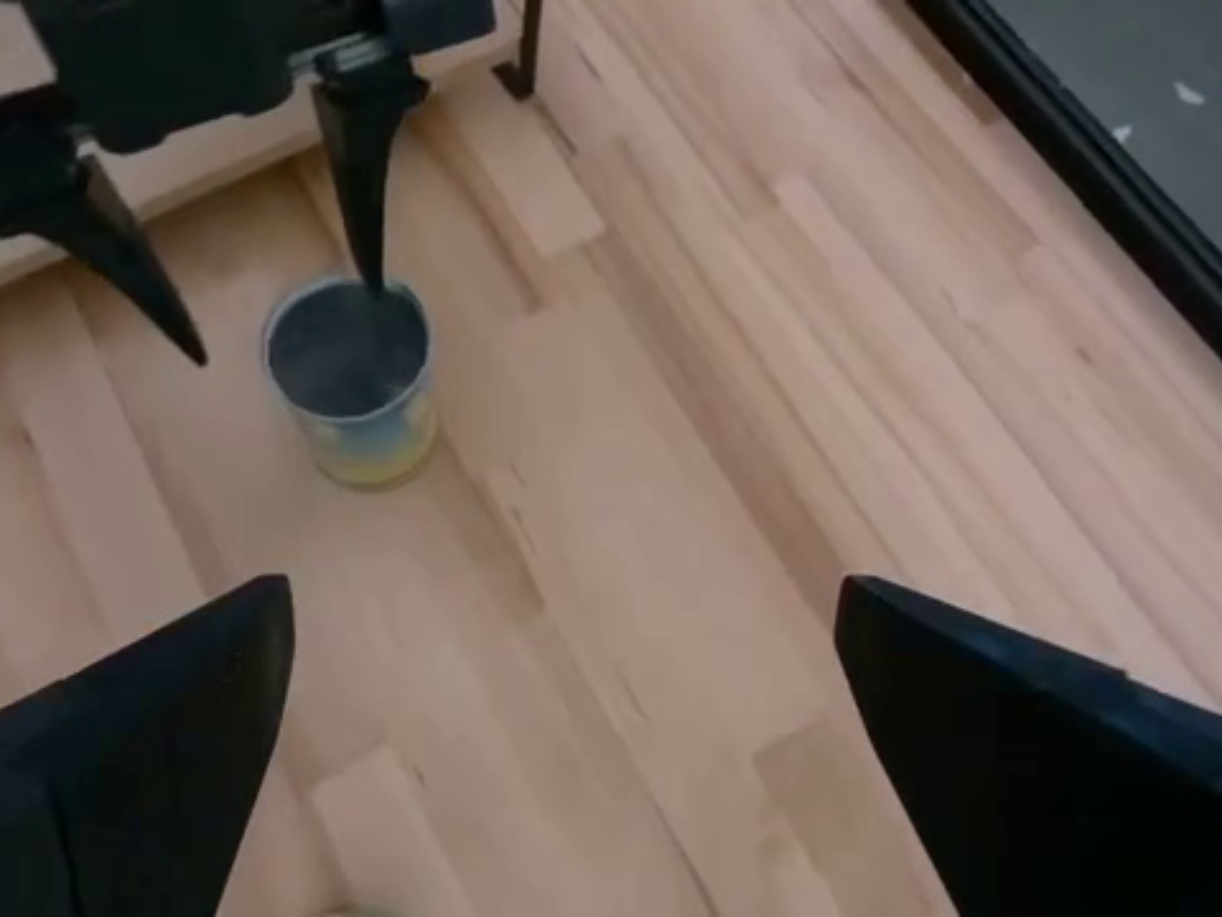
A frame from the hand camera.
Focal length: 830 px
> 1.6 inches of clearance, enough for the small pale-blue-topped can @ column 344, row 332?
no
